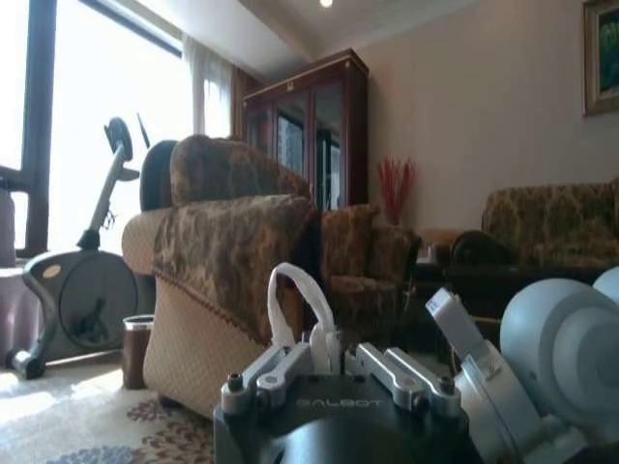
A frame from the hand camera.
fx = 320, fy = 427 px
In camera coordinates, pixel column 492, row 171 has a depth of 262 centimetres.
From the look of it, pixel column 104, row 141 is 304 centimetres from the camera.
The photo places pixel column 427, row 265 at a depth of 218 centimetres.
The real-world distance between pixel column 25, row 109 and pixel column 492, row 171 is approximately 390 centimetres.
Measured from the camera, pixel column 169, row 84 is 361 centimetres away.
The z-distance from the camera to pixel column 3, row 71 is 249 centimetres.
The vector from pixel column 104, row 141 to pixel column 365, row 101 has a length of 261 centimetres.
The camera is separated from pixel column 25, row 109 by 258 centimetres.
